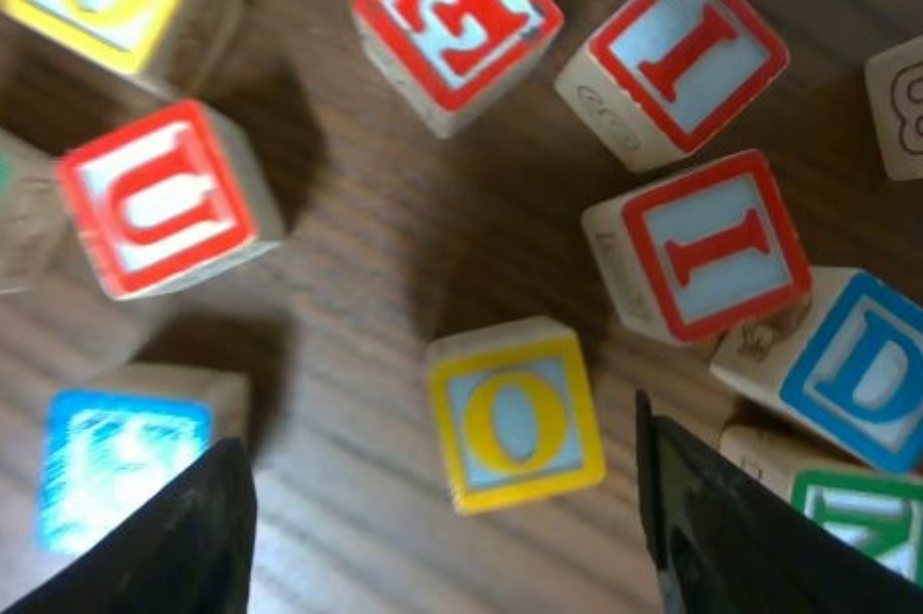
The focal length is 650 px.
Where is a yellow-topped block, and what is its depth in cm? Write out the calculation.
Pixel: (512, 410)
Edge pixels: (437, 430), (590, 396)
Size in pixels = √((590 - 437)² + (430 - 396)²) = 157 px
Physical size ≈ 3.0 cm
Depth = focal length × physical size / size in pixels = 650 × 3.0 / 157 = 12.4 cm
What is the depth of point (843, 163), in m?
0.15
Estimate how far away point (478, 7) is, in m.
0.12
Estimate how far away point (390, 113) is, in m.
0.15
